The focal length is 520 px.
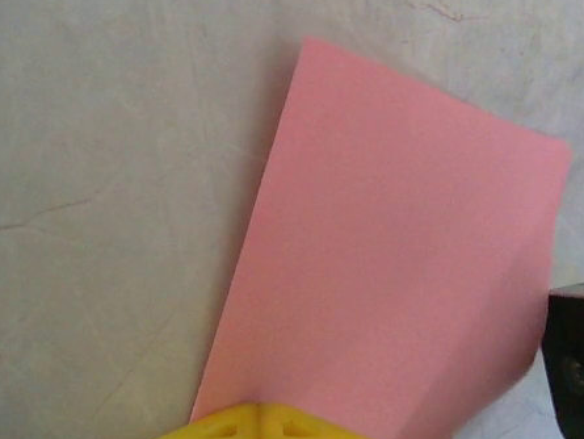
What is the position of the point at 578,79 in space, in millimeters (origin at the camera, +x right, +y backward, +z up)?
(71, -134, 35)

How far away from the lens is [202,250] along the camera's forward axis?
0.07 m

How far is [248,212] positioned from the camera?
0.08 metres

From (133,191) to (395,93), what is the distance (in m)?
0.05

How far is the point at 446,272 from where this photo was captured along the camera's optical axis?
0.12m

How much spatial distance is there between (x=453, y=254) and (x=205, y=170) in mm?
66

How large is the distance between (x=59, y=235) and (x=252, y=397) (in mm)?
46

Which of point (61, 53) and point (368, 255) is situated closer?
point (61, 53)

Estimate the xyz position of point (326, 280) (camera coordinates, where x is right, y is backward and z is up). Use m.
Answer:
(0.006, -0.092, -0.011)

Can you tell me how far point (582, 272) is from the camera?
179 millimetres

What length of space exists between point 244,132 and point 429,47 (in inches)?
1.61

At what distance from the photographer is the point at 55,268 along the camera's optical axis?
0.06 meters

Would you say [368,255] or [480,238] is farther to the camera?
[480,238]

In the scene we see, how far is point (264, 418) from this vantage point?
81 mm

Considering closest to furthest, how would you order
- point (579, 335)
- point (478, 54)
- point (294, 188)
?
point (294, 188)
point (478, 54)
point (579, 335)

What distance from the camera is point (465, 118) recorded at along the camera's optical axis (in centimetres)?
10.5

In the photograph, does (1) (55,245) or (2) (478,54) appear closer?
(1) (55,245)

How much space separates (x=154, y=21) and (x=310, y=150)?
31 mm

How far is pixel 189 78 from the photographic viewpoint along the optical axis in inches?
2.56

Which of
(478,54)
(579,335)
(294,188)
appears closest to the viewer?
(294,188)

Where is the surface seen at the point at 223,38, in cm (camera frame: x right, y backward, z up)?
(-0.9, -6.7, 2.3)

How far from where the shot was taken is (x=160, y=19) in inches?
2.38

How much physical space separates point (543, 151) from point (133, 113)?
10.5cm
